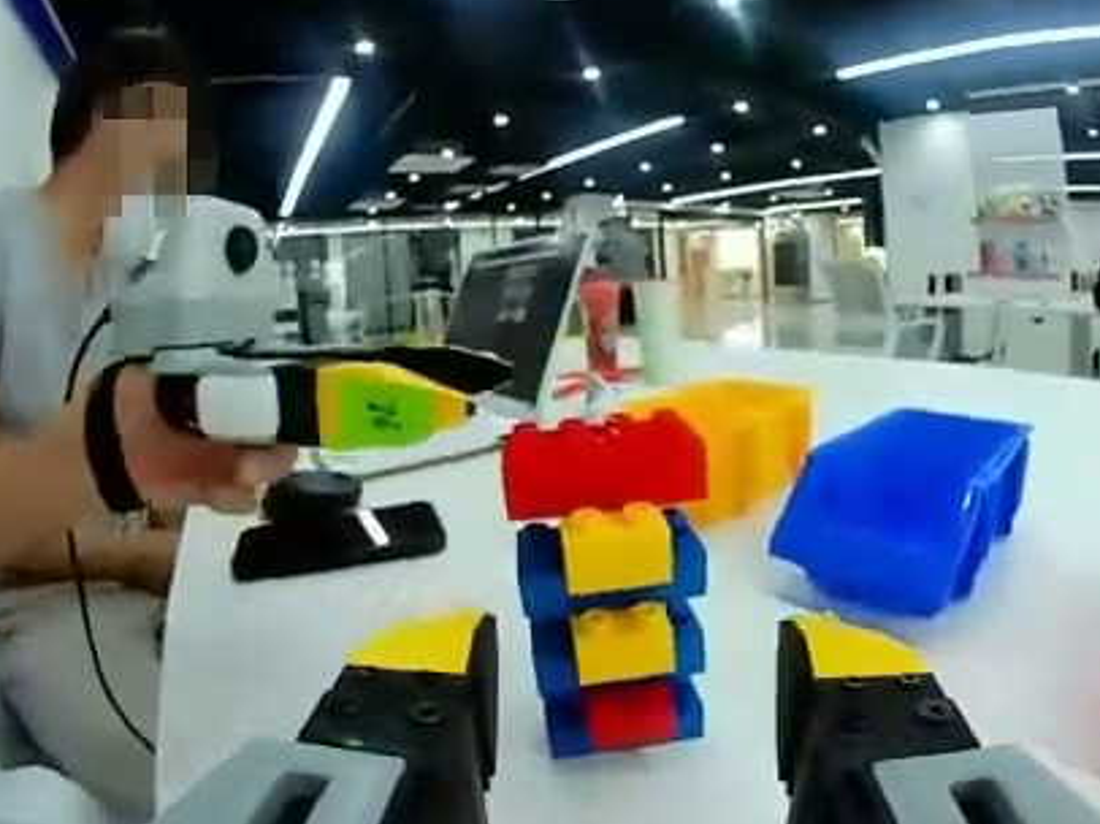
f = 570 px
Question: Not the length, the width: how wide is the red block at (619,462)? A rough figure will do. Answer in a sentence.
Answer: The red block at (619,462) has a width of 3 cm.

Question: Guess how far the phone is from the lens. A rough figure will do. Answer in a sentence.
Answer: The camera is separated from the phone by 37 cm.

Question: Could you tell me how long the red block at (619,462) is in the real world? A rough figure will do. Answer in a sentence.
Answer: A ruler laid along the red block at (619,462) would read about 6 cm.

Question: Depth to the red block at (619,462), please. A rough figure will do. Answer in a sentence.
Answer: The camera is separated from the red block at (619,462) by 17 cm.

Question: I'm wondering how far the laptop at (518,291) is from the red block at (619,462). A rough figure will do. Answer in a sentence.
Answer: The estimated distance from the laptop at (518,291) to the red block at (619,462) is 63 cm.

